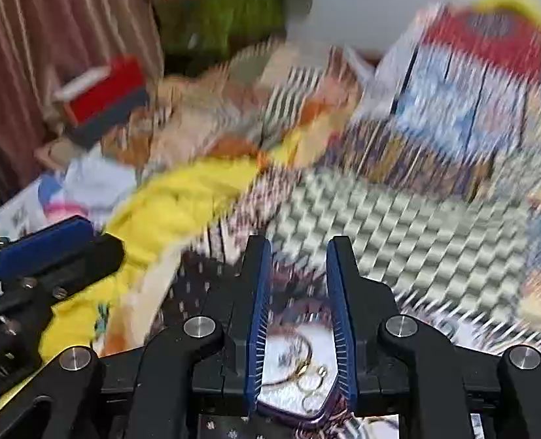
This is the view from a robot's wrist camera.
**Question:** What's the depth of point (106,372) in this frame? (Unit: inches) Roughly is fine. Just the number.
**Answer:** 3

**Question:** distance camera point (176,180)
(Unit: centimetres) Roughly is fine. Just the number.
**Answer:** 56

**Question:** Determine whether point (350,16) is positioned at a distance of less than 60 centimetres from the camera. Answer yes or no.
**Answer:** No.

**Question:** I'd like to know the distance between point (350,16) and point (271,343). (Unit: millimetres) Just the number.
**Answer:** 1591

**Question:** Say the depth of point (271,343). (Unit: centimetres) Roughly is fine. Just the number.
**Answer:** 31

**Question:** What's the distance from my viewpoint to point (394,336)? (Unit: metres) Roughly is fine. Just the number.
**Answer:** 0.08

